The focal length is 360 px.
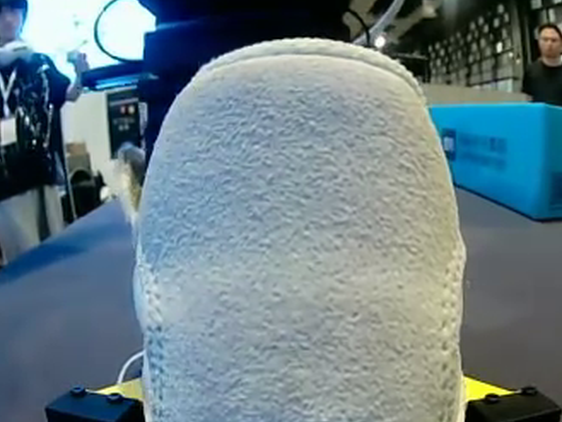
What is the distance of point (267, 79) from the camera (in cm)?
6.5

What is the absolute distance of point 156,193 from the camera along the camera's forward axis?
66mm

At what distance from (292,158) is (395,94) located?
2.3 centimetres

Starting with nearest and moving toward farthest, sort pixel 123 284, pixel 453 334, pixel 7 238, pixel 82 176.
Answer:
pixel 453 334
pixel 123 284
pixel 7 238
pixel 82 176

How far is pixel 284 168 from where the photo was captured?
0.061 m

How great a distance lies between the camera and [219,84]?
66 mm

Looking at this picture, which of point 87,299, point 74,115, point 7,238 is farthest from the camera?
point 74,115

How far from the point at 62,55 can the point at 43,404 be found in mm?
2011

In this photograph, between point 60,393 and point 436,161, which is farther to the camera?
point 60,393

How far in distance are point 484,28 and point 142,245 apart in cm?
708.1

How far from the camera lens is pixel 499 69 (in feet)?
16.651

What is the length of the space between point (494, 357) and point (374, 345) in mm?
142

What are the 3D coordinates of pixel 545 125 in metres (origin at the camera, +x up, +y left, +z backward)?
(0.106, -0.301, -0.324)

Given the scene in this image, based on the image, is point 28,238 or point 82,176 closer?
point 28,238

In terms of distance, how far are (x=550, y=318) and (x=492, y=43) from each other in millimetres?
6770

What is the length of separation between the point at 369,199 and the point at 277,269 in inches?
0.77

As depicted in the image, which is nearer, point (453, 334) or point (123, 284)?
point (453, 334)

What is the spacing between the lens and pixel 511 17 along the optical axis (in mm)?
4639

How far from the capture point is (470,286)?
226mm

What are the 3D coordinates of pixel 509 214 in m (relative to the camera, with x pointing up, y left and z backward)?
(0.001, -0.287, -0.387)

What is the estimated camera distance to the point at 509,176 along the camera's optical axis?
0.402m

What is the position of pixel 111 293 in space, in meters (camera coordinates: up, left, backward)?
(-0.063, 0.136, -0.259)

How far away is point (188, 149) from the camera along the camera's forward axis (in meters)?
0.065
